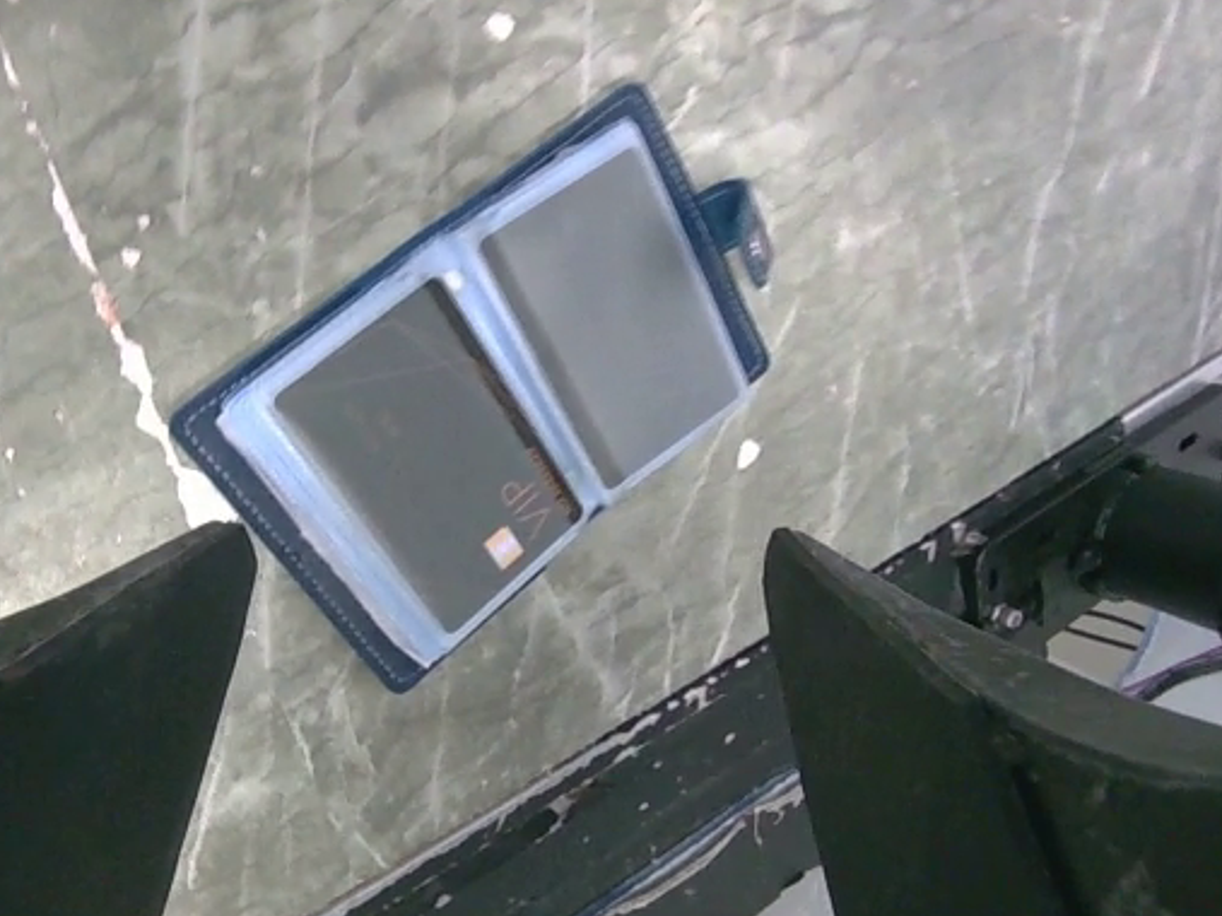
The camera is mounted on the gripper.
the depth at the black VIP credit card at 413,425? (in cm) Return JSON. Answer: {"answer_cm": 24.8}
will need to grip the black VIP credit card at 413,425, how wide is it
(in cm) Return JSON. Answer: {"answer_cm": 5.2}
